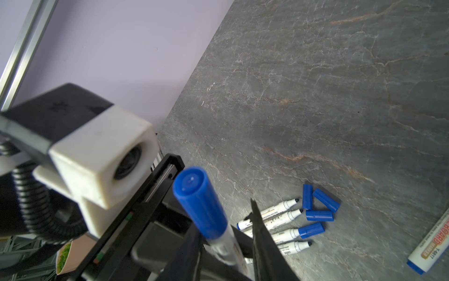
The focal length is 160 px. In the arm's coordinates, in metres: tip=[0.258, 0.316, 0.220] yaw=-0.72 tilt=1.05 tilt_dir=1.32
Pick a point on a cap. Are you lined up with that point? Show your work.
Cap: pixel (311, 229)
Going straight down, the gripper lands at: (306, 215)
Offset right in the picture ~ 0.003 m
Offset up in the picture ~ -0.017 m
Picture right, in the arm's axes = (cos(yaw), sin(yaw)) = (cos(-0.72), sin(-0.72)) = (0.752, -0.659)
Picture up, in the arm's axes = (-sin(yaw), cos(yaw)) = (0.659, 0.752)
Move = offset right * picture right + offset up * picture up = 0.003 * (0.752, -0.659) + (-0.017) * (0.659, 0.752) = (-0.009, -0.015) m
New position = tip + move = (0.258, 0.316) + (-0.009, -0.015) = (0.249, 0.301) m
Length of the move = sqrt((-0.009)**2 + (-0.015)**2) = 0.017 m
Lined up (within 0.02 m)? 0.017 < 0.02, so yes
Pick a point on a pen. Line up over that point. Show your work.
Pen: pixel (201, 202)
Going straight down, the gripper lands at: (306, 215)
Offset right in the picture ~ 0.020 m, after correcting for the viewing angle (in raw pixels, the point is left of the landing spot)
Offset up in the picture ~ 0.010 m
Picture right, in the arm's axes = (cos(yaw), sin(yaw)) = (cos(-0.72), sin(-0.72)) = (0.752, -0.659)
Picture up, in the arm's axes = (-sin(yaw), cos(yaw)) = (0.659, 0.752)
Move = offset right * picture right + offset up * picture up = 0.020 * (0.752, -0.659) + 0.010 * (0.659, 0.752) = (0.022, -0.006) m
New position = tip + move = (0.258, 0.316) + (0.022, -0.006) = (0.280, 0.310) m
Length of the move = sqrt(0.022**2 + (-0.006)**2) = 0.023 m
Already lined up (within 0.02 m)? 0.023 >= 0.02, so no
